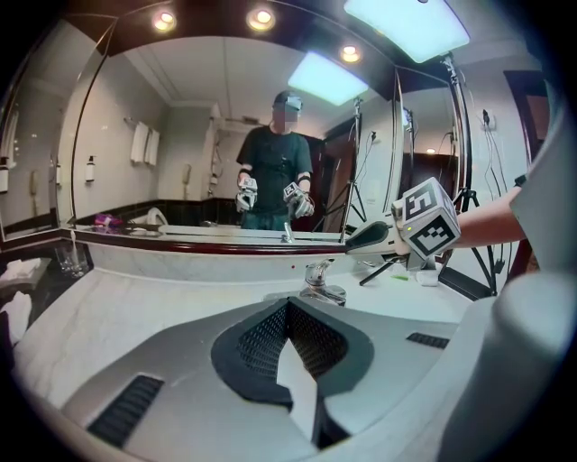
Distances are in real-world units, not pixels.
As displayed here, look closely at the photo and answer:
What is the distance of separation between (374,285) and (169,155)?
2152 millimetres

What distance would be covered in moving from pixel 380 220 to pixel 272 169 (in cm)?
81.2

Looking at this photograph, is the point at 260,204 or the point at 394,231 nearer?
the point at 394,231

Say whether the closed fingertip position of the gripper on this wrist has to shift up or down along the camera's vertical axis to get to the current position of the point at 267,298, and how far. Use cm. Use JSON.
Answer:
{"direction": "down", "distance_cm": 13.8}

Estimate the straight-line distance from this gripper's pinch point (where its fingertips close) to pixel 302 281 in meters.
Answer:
0.37

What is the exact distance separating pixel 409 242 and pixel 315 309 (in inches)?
6.16

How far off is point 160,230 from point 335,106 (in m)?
2.07

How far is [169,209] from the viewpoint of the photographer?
53.70 inches

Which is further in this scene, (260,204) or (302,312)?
(260,204)

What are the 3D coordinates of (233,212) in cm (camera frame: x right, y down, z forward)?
(-86.4, -26.8, 211.7)

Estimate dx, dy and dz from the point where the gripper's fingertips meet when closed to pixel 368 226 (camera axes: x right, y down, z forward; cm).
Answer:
(16.3, -6.0, 14.7)

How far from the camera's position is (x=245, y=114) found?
1.47 metres

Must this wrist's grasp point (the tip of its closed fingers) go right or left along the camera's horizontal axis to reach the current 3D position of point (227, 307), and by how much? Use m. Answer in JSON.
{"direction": "left", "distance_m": 0.154}

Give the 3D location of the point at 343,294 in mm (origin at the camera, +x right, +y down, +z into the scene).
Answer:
(188, 214, 398)

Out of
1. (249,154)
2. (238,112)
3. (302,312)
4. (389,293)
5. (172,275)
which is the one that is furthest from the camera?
(238,112)

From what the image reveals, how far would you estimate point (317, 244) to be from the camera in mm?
450

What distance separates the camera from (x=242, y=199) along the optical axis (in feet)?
2.32

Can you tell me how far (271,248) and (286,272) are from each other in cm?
10.3

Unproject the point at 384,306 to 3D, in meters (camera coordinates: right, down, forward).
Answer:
(0.317, 0.250, 0.347)

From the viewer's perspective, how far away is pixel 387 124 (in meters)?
0.75

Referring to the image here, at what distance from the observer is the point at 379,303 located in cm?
36.0

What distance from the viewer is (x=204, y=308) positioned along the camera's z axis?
0.28 m

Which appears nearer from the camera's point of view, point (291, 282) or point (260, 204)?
point (291, 282)

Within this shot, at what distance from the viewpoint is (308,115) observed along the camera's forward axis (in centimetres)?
143.3

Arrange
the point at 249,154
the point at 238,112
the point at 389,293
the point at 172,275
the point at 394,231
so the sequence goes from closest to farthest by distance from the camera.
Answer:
the point at 394,231 < the point at 172,275 < the point at 389,293 < the point at 249,154 < the point at 238,112

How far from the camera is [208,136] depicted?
4.339ft

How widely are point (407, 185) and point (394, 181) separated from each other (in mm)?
102
